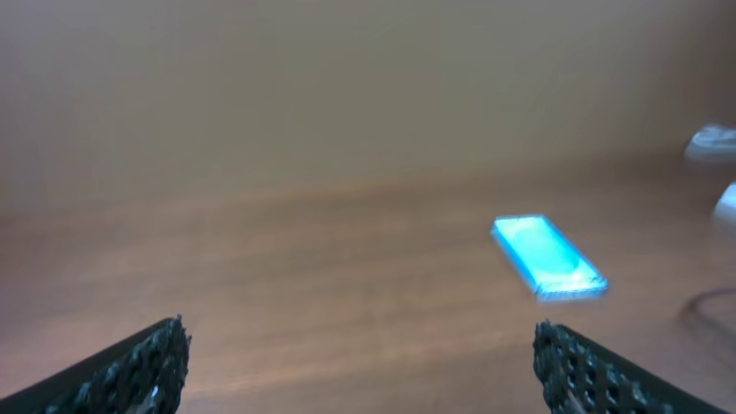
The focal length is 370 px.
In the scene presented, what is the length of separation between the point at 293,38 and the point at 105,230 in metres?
0.372

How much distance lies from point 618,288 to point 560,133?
0.382m

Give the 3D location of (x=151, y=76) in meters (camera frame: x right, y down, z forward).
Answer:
(-0.300, -0.182, 0.510)

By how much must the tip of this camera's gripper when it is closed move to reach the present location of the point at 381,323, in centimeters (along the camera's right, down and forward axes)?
(1.2, 7.2, 24.8)

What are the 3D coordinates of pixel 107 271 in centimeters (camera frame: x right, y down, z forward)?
(-29.8, 7.3, 42.2)

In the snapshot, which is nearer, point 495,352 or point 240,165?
point 495,352

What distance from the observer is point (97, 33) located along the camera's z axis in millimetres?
477

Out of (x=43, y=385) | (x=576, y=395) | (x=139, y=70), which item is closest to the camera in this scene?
(x=43, y=385)

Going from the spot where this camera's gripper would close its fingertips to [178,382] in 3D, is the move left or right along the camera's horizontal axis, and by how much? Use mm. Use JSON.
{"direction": "left", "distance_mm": 46}

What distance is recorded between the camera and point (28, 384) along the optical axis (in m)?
0.295

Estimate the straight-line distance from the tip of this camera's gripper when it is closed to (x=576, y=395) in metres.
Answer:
0.049

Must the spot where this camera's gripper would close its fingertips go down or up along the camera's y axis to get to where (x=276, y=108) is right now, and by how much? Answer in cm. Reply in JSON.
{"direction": "up", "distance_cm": 18.4}

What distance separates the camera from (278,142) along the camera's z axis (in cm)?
58.5

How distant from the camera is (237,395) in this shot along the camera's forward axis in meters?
0.282

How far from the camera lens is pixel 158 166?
0.566 m

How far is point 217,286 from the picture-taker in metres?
0.395

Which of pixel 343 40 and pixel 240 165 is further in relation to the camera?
pixel 240 165

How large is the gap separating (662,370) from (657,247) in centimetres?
20.1

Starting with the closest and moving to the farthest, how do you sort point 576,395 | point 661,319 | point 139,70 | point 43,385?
point 43,385 → point 576,395 → point 661,319 → point 139,70

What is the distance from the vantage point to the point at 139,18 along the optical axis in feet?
1.567

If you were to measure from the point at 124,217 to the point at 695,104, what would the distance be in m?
1.011

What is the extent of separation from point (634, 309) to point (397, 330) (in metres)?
0.226

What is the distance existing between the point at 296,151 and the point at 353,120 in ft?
0.341

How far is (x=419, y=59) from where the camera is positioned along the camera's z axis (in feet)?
1.861

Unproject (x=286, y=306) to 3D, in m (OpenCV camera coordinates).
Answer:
(-0.081, 0.096, 0.367)

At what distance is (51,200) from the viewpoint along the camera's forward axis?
1.838 ft
